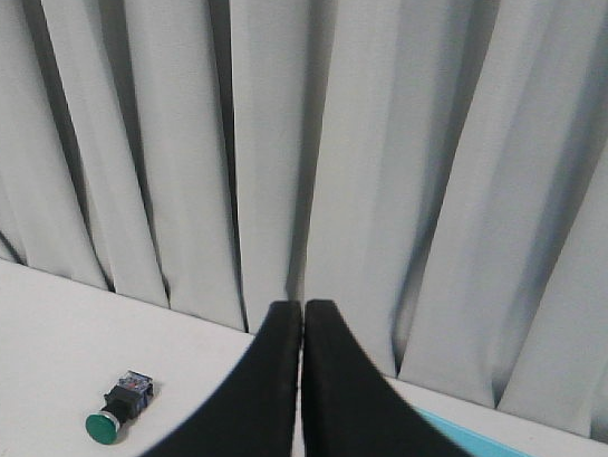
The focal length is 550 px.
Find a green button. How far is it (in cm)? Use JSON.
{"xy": [99, 427], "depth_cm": 59.0}
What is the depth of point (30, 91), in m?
0.637
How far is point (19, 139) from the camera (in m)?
0.684
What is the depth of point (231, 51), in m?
0.505
